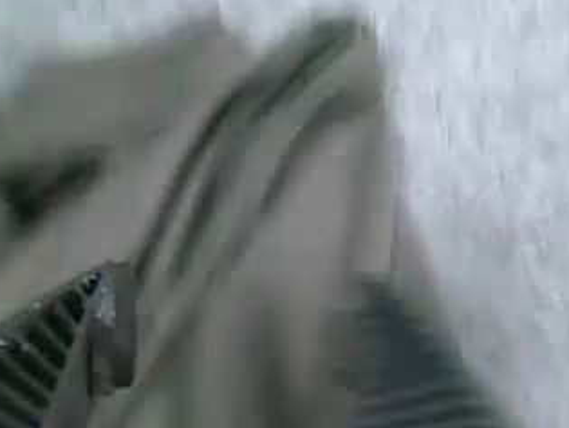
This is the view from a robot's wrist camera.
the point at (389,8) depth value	25.6 cm
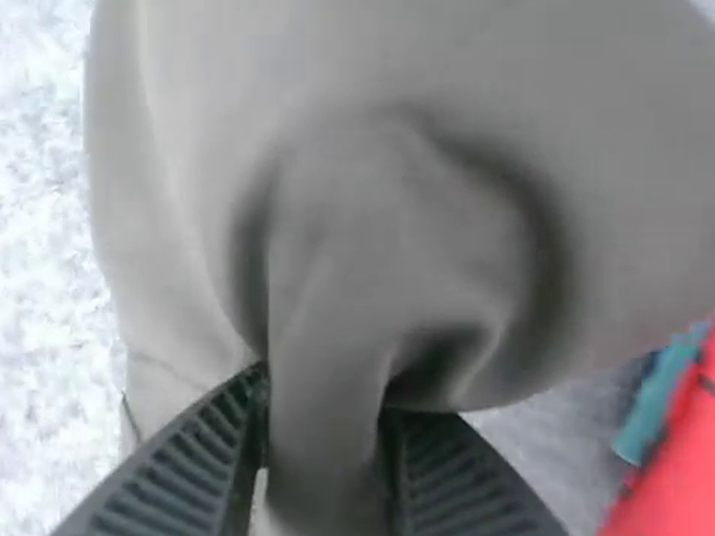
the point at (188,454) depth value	10.1 cm
